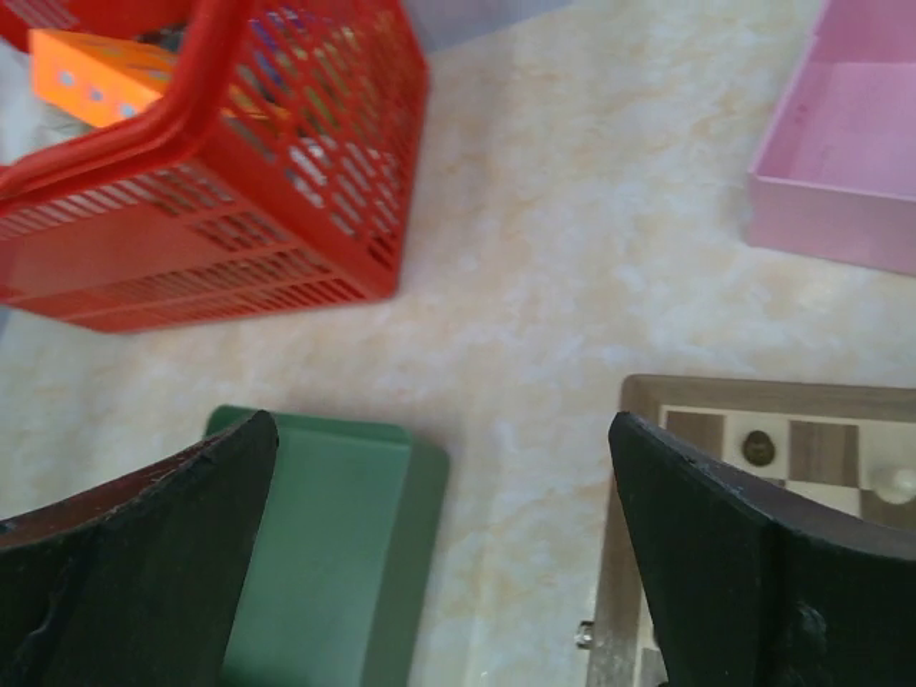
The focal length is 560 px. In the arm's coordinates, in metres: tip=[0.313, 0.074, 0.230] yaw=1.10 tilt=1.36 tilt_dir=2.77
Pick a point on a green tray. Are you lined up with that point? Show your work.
Green tray: pixel (338, 568)
Going straight down, the gripper lands at: (600, 530)
Gap right in the picture ~ -0.191 m
Gap up in the picture ~ -0.011 m
Picture right, in the arm's axes = (cos(yaw), sin(yaw)) = (cos(1.10), sin(1.10)) = (0.454, 0.891)
Picture up, in the arm's axes = (-sin(yaw), cos(yaw)) = (-0.891, 0.454)
Move = gap right * picture right + gap up * picture up = -0.191 * (0.454, 0.891) + (-0.011) * (-0.891, 0.454) = (-0.077, -0.175) m
New position = tip + move = (0.313, 0.074) + (-0.077, -0.175) = (0.236, -0.101) m
Distance to move = sqrt((-0.077)**2 + (-0.175)**2) = 0.191 m
Lined up (within 0.02 m)? 0.191 >= 0.02, so no
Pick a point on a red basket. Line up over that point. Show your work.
Red basket: pixel (198, 211)
Going straight down, the gripper lands at: (600, 530)
Gap right in the picture ~ -0.186 m
Gap up in the picture ~ 0.174 m
Picture right, in the arm's axes = (cos(yaw), sin(yaw)) = (cos(1.10), sin(1.10)) = (0.454, 0.891)
Picture up, in the arm's axes = (-sin(yaw), cos(yaw)) = (-0.891, 0.454)
Move = gap right * picture right + gap up * picture up = -0.186 * (0.454, 0.891) + 0.174 * (-0.891, 0.454) = (-0.239, -0.087) m
New position = tip + move = (0.313, 0.074) + (-0.239, -0.087) = (0.074, -0.013) m
Distance to move = sqrt((-0.239)**2 + (-0.087)**2) = 0.254 m
Lined up before the move (within 0.02 m)? 0.254 >= 0.02, so no
